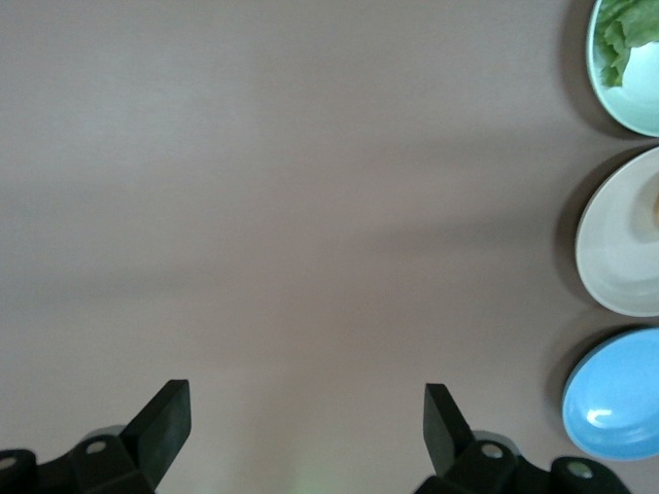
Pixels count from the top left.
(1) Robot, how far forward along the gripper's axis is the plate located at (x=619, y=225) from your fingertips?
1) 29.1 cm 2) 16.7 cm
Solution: 1
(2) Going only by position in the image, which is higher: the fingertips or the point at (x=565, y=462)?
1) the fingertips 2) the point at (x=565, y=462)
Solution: 1
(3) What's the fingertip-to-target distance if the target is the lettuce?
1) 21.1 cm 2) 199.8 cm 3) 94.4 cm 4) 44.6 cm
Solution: 4
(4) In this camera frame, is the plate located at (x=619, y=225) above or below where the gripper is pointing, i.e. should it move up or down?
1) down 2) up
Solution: 2
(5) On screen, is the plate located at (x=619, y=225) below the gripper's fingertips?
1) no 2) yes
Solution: 1
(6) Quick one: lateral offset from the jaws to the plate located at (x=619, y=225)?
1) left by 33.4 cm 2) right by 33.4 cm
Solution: 2
